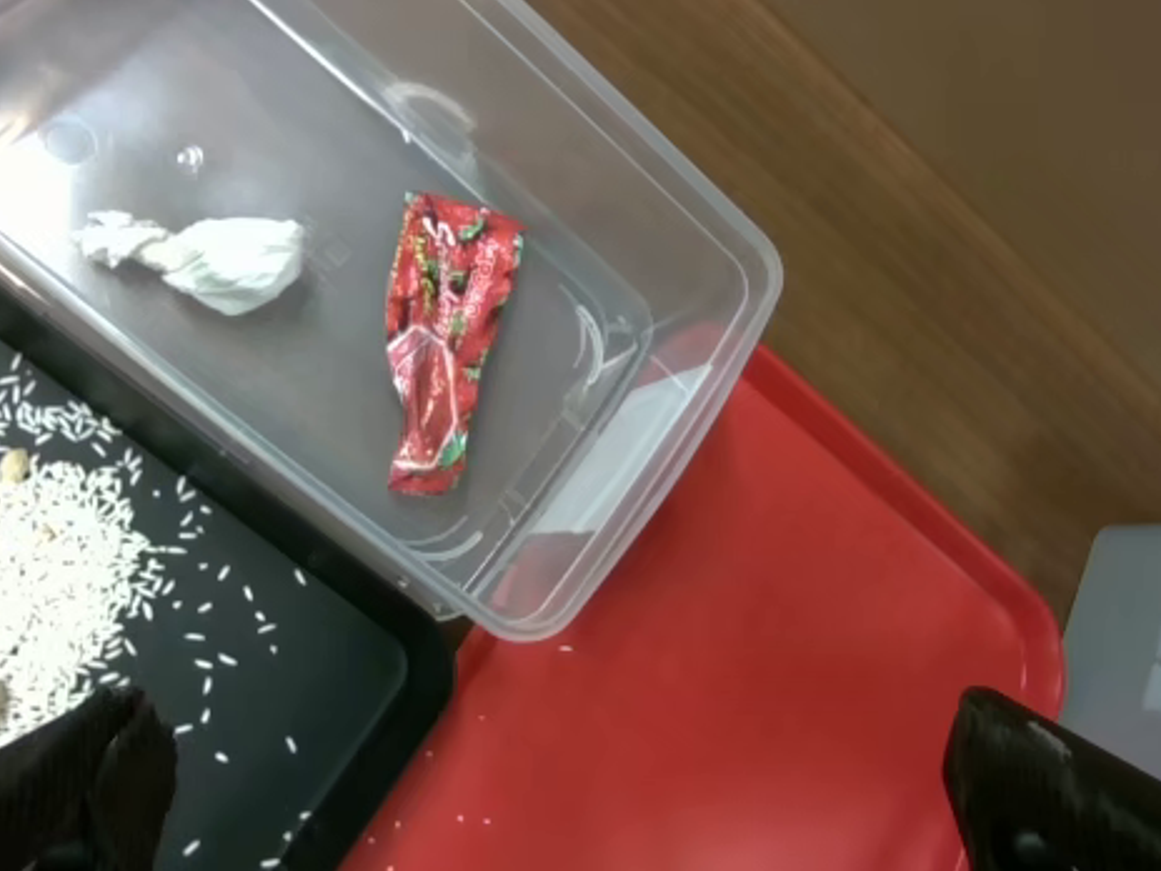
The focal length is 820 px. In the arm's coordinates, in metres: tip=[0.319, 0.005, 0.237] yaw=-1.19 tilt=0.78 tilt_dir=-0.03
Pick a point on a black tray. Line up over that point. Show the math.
Black tray: pixel (349, 692)
Where the gripper would land: (320, 666)
Gap right in the picture ≈ 0.012 m
Gap up in the picture ≈ -0.009 m
Picture right, in the arm's axes = (cos(yaw), sin(yaw)) = (cos(-1.19), sin(-1.19)) = (0.372, -0.928)
Picture up, in the arm's axes = (-sin(yaw), cos(yaw)) = (0.928, 0.372)
Move = gap right × picture right + gap up × picture up = 0.012 × (0.372, -0.928) + (-0.009) × (0.928, 0.372) = (-0.004, -0.014) m
Goal = tip + move = (0.319, 0.005) + (-0.004, -0.014) = (0.315, -0.009) m
Distance to move = √((-0.004)² + (-0.014)²) = 0.015 m
Already lined up (within 0.02 m)? 0.015 < 0.02, so yes
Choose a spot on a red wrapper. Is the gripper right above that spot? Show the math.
Red wrapper: pixel (461, 244)
Where the gripper would land: (320, 666)
Gap right in the picture ≈ 0.045 m
Gap up in the picture ≈ 0.183 m
Picture right, in the arm's axes = (cos(yaw), sin(yaw)) = (cos(-1.19), sin(-1.19)) = (0.372, -0.928)
Picture up, in the arm's axes = (-sin(yaw), cos(yaw)) = (0.928, 0.372)
Move = gap right × picture right + gap up × picture up = 0.045 × (0.372, -0.928) + 0.183 × (0.928, 0.372) = (0.187, 0.026) m
Goal = tip + move = (0.319, 0.005) + (0.187, 0.026) = (0.506, 0.031) m
Distance to move = √(0.187² + 0.026²) = 0.189 m
Lined up (within 0.02 m)? 0.189 ≥ 0.02, so no
